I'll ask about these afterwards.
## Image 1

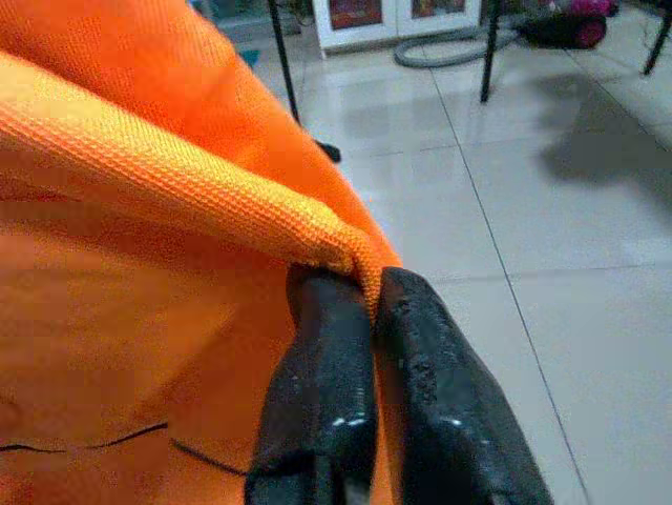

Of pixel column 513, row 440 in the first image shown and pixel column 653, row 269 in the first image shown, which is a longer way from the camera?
Pixel column 653, row 269 in the first image shown.
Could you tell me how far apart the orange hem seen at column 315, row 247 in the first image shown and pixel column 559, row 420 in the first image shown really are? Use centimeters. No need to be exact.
About 78 cm apart.
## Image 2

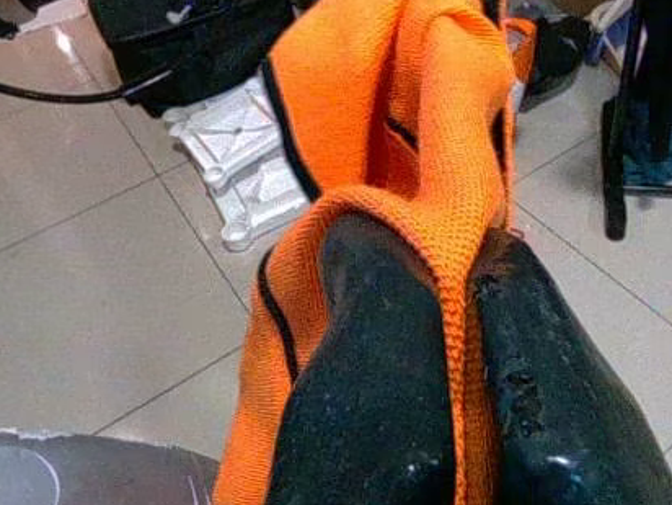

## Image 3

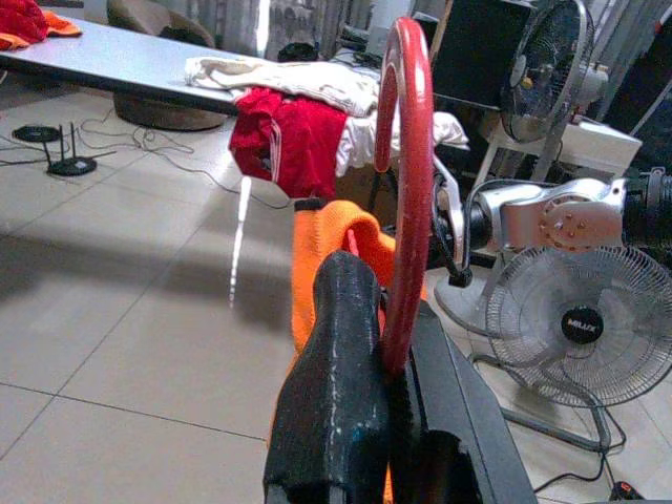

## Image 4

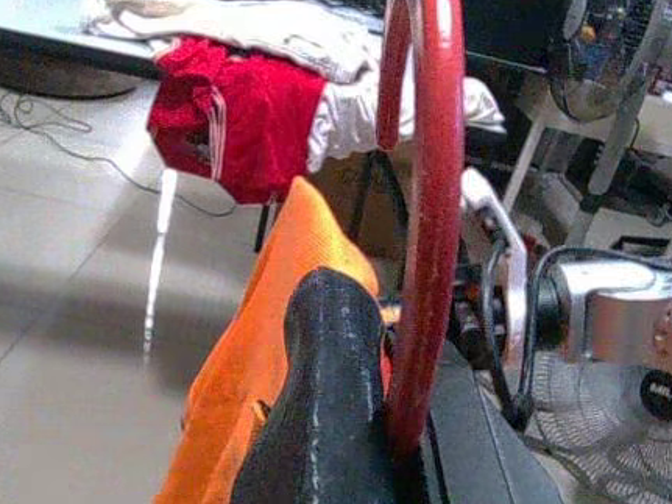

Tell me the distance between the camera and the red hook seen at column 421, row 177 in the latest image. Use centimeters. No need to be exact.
Roughly 6 cm.
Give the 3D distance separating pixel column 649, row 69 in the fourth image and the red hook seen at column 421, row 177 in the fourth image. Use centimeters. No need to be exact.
Estimated: 138 cm.
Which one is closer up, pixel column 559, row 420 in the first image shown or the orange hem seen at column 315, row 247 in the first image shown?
The orange hem seen at column 315, row 247 in the first image shown is nearer the lens.
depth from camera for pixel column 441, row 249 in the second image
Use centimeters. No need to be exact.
Roughly 8 cm.
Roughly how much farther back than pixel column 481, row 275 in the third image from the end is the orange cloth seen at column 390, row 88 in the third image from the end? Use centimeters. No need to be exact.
I'd say 6 cm.
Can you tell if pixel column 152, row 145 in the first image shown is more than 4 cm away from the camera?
Yes.
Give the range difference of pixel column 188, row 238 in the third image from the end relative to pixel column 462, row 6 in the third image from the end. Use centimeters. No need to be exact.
Close to 116 cm.
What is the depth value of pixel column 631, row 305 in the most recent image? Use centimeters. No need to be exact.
37 cm or so.
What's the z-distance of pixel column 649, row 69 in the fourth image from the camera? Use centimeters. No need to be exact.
It's roughly 125 cm from the lens.
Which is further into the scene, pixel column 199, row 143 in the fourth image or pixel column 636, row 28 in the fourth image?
Pixel column 636, row 28 in the fourth image is deeper.
